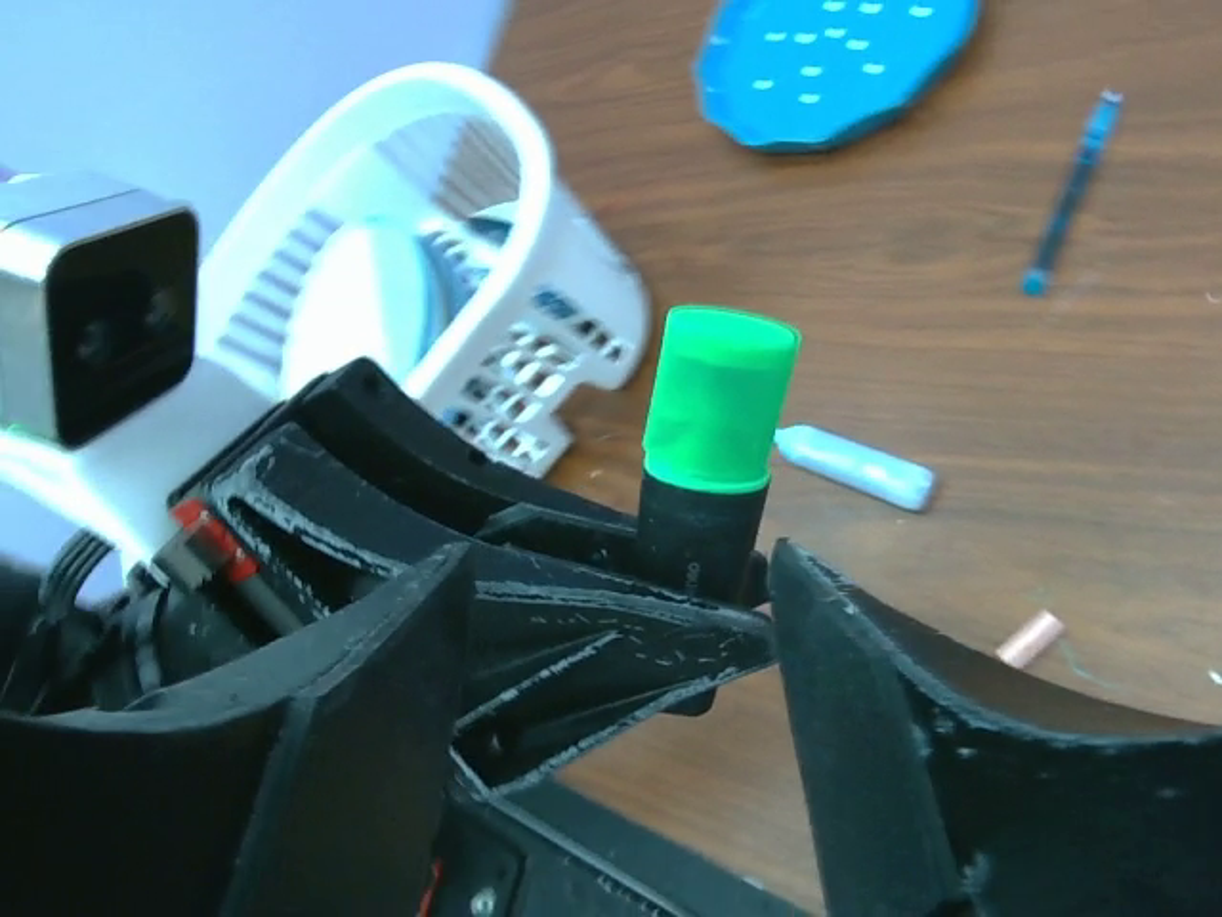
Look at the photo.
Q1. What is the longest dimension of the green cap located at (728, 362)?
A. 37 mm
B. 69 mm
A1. A

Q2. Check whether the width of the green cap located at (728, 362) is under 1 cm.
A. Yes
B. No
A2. B

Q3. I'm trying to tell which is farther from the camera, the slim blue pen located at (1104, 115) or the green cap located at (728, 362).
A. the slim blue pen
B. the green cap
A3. A

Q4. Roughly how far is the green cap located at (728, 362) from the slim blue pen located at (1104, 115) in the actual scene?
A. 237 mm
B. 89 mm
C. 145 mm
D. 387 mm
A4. D

